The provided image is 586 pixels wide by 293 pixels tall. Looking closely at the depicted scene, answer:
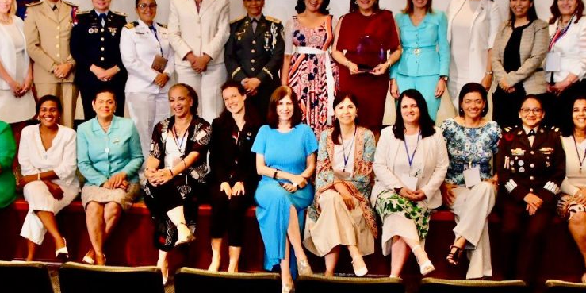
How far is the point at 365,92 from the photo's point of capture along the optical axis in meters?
5.39

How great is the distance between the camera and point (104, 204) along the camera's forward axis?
4.42m

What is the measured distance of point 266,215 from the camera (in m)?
4.25

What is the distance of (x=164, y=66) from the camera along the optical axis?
18.4 ft

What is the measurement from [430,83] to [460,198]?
132 centimetres

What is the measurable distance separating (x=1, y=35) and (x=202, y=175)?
6.59ft

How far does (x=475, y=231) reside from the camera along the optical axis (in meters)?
4.17

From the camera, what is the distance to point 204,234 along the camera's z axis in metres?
4.47

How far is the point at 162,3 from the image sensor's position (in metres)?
6.93

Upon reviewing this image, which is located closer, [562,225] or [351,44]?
[562,225]

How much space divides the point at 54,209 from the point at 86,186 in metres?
0.24

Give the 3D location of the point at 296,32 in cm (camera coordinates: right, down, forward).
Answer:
(3, -85, 536)

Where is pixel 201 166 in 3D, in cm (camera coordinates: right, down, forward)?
(-57, 12, 449)

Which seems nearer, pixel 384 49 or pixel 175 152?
pixel 175 152

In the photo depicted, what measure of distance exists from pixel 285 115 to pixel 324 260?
91 cm

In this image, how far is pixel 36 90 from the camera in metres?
5.62

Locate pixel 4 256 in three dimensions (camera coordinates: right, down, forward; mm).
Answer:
(-1854, 707, 4645)

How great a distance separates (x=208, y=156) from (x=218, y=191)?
0.89 ft

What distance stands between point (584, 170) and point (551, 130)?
308 millimetres

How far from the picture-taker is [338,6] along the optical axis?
6.89 meters
